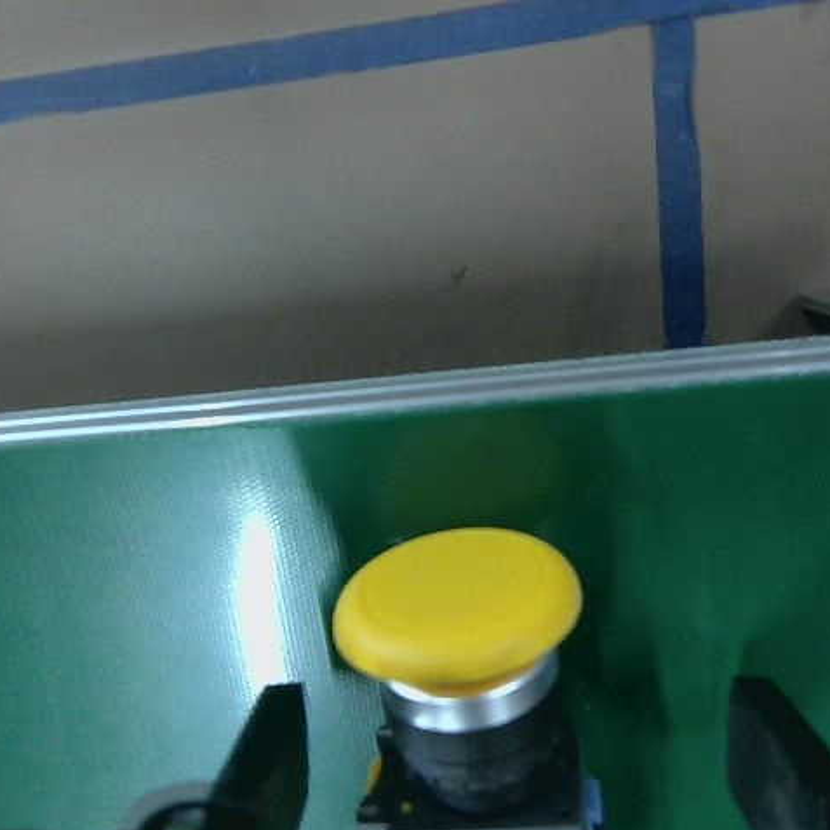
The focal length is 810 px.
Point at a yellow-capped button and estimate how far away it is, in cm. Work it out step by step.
Position in the image: (456, 609)
Opposite edges: (334, 611), (578, 611)
Apparent size = 578 - 334 = 244 px
True size ~ 4.0 cm
Distance from the camera = focal length * true size / apparent size = 810 * 4.0 / 244 = 13.3 cm
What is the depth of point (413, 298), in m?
0.209
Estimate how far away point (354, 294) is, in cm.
21.0
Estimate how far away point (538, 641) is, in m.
0.124
